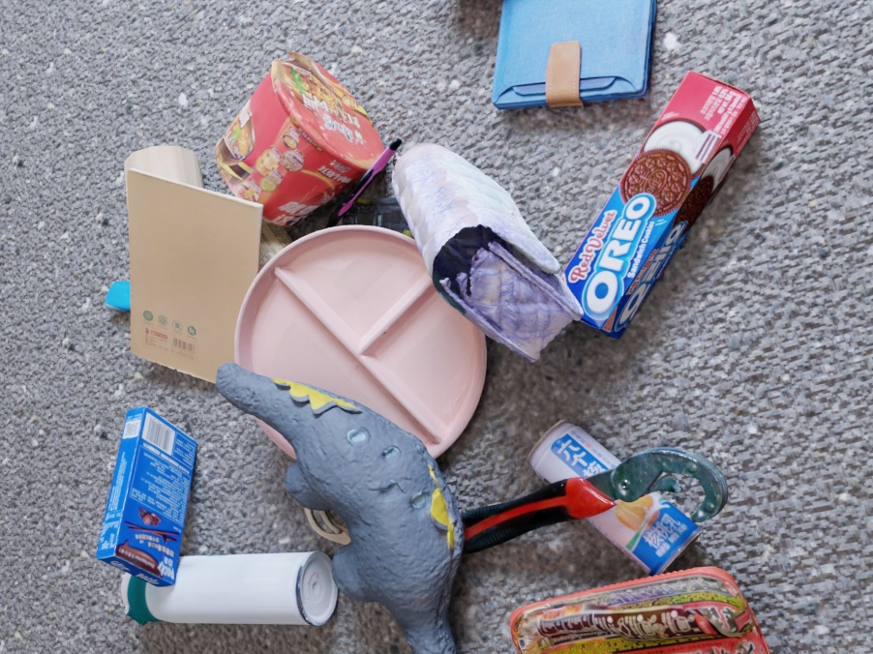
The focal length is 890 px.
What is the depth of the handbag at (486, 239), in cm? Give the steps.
Opposite edges: (404, 151), (544, 347)
Physical span ~ 18.8 cm
Span in the image = sqrt((544 - 404)**2 + (347 - 151)**2) = 241 px
Distance = focal length * physical span / span in the image = 890 * 18.8 / 241 = 69.4 cm
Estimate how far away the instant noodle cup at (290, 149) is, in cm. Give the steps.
Opposite edges: (235, 196), (345, 87)
Physical span ~ 14.5 cm
Span in the image = sqrt((345 - 235)**2 + (196 - 87)**2) = 155 px
Distance = focal length * physical span / span in the image = 890 * 14.5 / 155 = 83.3 cm
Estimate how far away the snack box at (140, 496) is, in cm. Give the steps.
Opposite edges: (166, 421), (133, 575)
Physical span ~ 15.4 cm
Span in the image = sqrt((166 - 133)**2 + (575 - 421)**2) = 157 px
Distance = focal length * physical span / span in the image = 890 * 15.4 / 157 = 87.3 cm
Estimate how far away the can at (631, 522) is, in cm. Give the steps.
Opposite edges: (542, 437), (680, 555)
Physical span ~ 14.2 cm
Span in the image = sqrt((680 - 542)**2 + (555 - 437)**2) = 182 px
Distance = focal length * physical span / span in the image = 890 * 14.2 / 182 = 69.4 cm
